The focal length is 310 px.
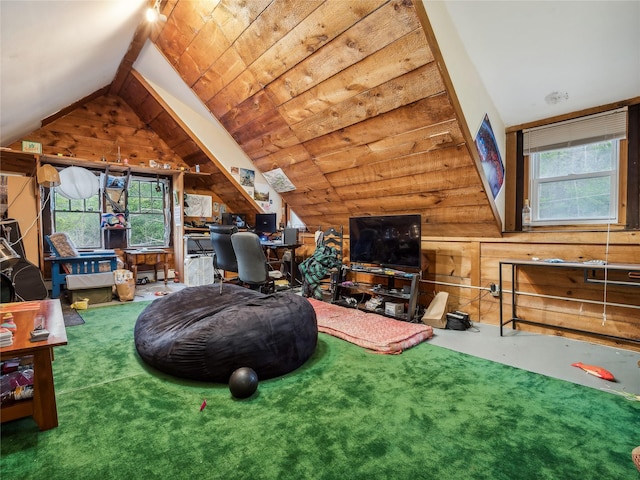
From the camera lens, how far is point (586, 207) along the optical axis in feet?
9.68

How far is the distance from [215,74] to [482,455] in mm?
4128

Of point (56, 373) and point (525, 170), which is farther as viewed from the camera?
point (525, 170)

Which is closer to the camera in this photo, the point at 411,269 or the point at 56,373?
the point at 56,373

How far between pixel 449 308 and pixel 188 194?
4.87 meters

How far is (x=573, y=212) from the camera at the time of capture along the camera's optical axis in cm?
303

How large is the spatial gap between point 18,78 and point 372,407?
11.7 ft

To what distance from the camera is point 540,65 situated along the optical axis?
258cm

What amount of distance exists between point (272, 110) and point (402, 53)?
172 cm

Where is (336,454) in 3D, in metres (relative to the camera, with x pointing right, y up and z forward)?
(0.07, -0.91, 1.32)

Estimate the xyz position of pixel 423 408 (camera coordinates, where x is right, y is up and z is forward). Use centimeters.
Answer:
(56, -91, 167)

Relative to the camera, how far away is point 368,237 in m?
3.75

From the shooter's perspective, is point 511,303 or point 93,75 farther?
point 93,75

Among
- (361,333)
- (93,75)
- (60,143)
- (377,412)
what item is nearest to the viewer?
(377,412)

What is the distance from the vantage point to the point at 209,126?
15.9ft

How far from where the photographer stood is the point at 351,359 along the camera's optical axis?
2312mm

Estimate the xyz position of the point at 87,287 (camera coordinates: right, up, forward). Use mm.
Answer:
(-2945, -602, 3924)

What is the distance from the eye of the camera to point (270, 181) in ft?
16.0

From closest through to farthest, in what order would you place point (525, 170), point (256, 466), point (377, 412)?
point (256, 466) < point (377, 412) < point (525, 170)

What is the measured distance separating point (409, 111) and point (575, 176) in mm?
1785

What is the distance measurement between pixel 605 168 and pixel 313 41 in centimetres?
286

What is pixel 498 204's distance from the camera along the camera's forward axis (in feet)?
10.6

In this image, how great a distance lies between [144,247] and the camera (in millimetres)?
5664
